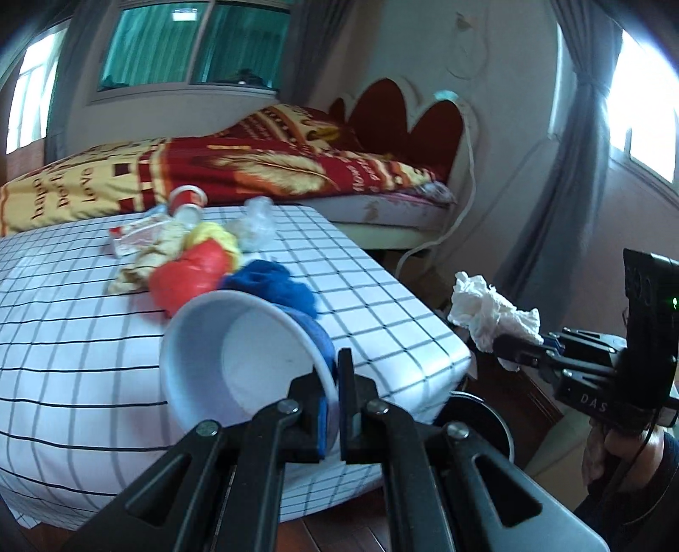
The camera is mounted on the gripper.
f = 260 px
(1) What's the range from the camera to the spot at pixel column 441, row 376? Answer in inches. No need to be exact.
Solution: I'd say 10 inches.
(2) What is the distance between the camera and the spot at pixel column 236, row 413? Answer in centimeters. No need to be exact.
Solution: It's 12 centimeters away.
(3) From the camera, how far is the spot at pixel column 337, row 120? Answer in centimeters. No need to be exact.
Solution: Depth: 145 centimeters.
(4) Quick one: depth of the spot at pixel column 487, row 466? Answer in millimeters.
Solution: 48 millimeters or so.
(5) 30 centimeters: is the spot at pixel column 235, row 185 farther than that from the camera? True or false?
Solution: true
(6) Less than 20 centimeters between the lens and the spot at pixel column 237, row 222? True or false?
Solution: false
